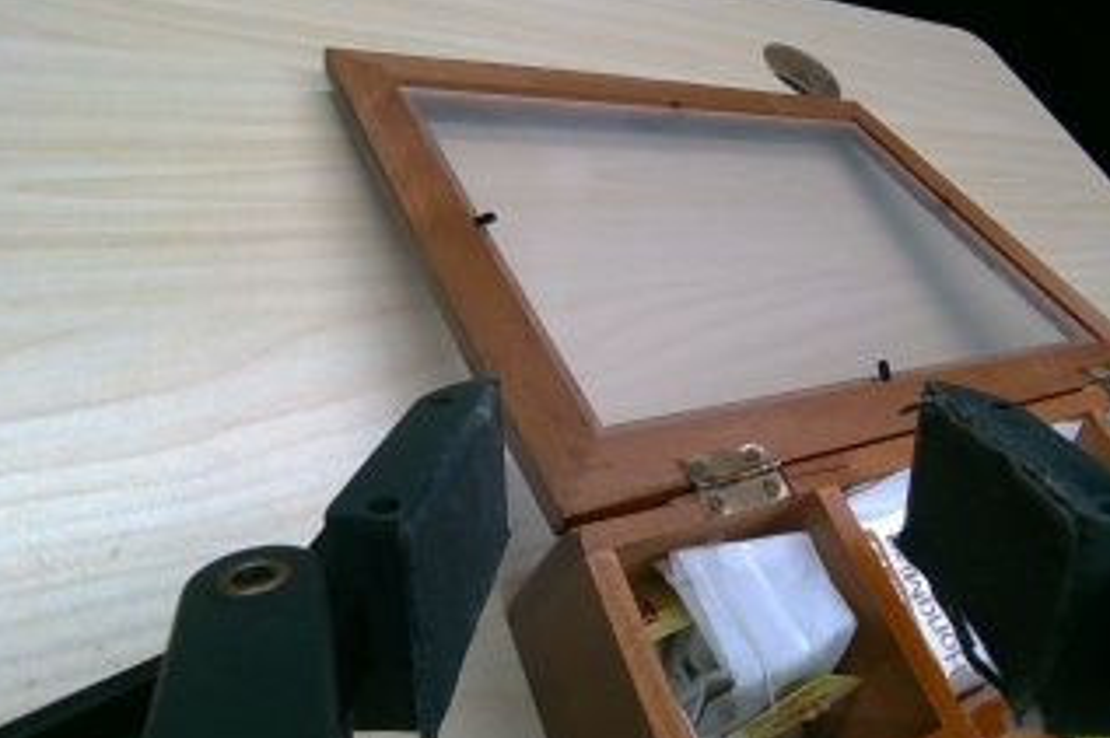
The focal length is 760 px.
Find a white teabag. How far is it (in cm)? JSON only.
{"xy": [765, 599], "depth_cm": 16.2}
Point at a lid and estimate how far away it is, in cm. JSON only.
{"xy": [716, 267], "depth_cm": 29.0}
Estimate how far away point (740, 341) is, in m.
0.271
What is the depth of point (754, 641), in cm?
15.0
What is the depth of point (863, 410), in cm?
20.4
